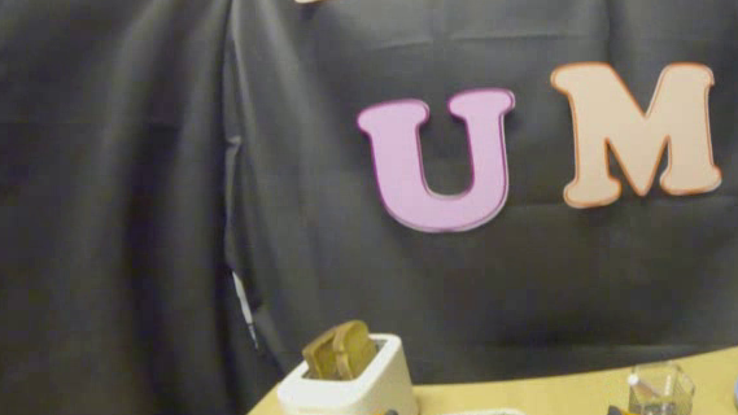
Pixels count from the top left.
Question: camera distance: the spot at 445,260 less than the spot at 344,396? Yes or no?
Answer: no

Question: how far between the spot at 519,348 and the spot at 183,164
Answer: around 78.8 centimetres

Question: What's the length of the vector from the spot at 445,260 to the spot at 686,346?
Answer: around 55.4 centimetres

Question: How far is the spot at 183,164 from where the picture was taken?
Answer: around 79.7 centimetres

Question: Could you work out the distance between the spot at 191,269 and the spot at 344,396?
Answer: around 50.1 centimetres

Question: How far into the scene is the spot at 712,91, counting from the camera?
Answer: around 61.9 centimetres

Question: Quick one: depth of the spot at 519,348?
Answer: around 74.9 centimetres

